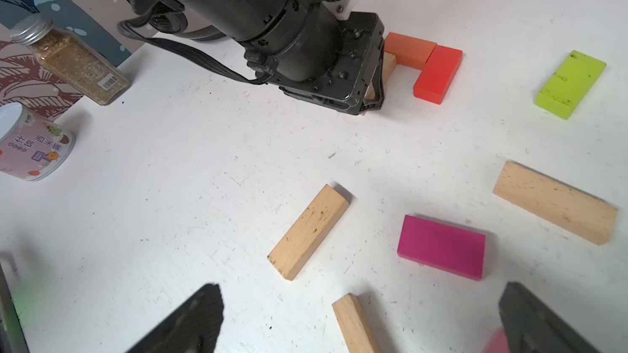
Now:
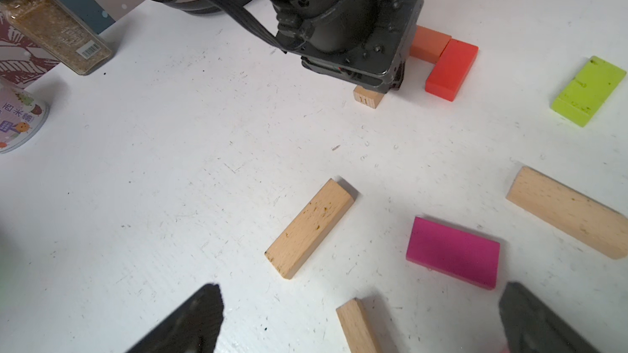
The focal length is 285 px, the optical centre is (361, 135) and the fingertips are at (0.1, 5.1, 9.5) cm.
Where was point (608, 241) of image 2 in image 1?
[590, 227]
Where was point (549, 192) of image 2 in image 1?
[532, 184]
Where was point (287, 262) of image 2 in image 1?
[288, 264]
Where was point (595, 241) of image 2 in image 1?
[578, 228]
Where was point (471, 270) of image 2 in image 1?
[459, 263]
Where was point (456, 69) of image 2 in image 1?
[442, 74]
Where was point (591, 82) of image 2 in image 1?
[572, 76]
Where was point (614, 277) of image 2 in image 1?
[599, 262]
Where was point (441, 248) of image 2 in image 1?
[430, 243]
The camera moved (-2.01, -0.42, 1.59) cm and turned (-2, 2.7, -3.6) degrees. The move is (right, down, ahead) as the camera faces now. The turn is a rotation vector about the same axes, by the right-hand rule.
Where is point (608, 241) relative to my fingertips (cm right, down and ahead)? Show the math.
Match in image 1: (590, 227)
Lens distortion: small
Corrected for the turn = (590, 227) rotated by (2, -2.7, 3.6) degrees = (561, 226)
Disparity in x = 561 − 608 = -47 px
Pixels from centre = 561 − 361 = 200 px
Depth = (focal length × move right − pixels from centre × move ahead) ÷ disparity = (285 × (-2.01) − 200 × 1.59) ÷ (-47) = (-572.85 − 318) ÷ (-47) = -890.85 ÷ (-47) = 19.0 cm
Right of the camera ≈ 16.6 cm
Down from the camera ≈ 6.6 cm
Offset = (right, down, depth) − fingertips = (16.6, 6.6, 19.0) − (0.1, 5.1, 9.5) = (16.5, 1.5, 9.5) cm
Between the fingers? no
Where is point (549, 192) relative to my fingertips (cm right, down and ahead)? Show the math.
Match in image 1: (532, 184)
Lens distortion: small
Corrected for the turn = (532, 184) rotated by (2, -2.7, 3.6) degrees = (510, 183)
Disparity in x = 510 − 549 = -39 px
Pixels from centre = 510 − 361 = 149 px
Depth = (focal length × move right − pixels from centre × move ahead) ÷ disparity = (285 × (-2.01) − 149 × 1.59) ÷ (-39) = (-572.85 − 236.91) ÷ (-39) = -809.76 ÷ (-39) = 20.8 cm
Right of the camera ≈ 13.7 cm
Down from the camera ≈ 3.9 cm
Offset = (right, down, depth) − fingertips = (13.7, 3.9, 20.8) − (0.1, 5.1, 9.5) = (13.6, -1.2, 11.3) cm
Between the fingers? no
